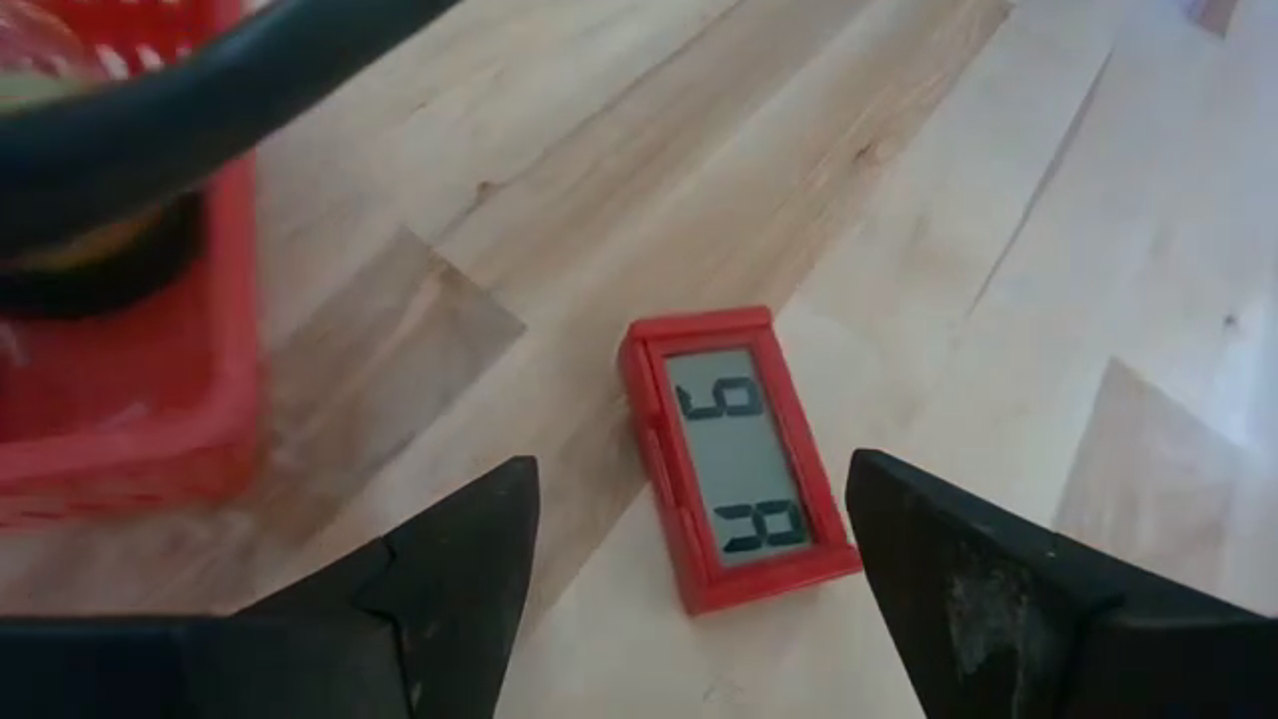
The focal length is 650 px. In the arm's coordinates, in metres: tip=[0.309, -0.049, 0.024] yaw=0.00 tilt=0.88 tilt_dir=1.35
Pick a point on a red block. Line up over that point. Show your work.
Red block: at (733, 458)
Where the gripper would land: (656, 523)
Gap right in the image ≈ 0.016 m
Gap up in the image ≈ 0.013 m
Image right, in the arm's axes = (cos(yaw), sin(yaw)) = (cos(0.00), sin(0.00)) = (1.000, 0.000)
Image up, in the arm's axes = (-sin(yaw), cos(yaw)) = (0.000, 1.000)
Move = gap right · image right + gap up · image up = 0.016 · (1.000, 0.000) + 0.013 · (0.000, 1.000) = (0.016, 0.013) m
Goal = tip + move = (0.309, -0.049) + (0.016, 0.013) = (0.325, -0.036) m
Distance to move = √(0.016² + 0.013²) = 0.021 m
Lined up to begin with (within 0.02 m)? 0.021 ≥ 0.02, so no
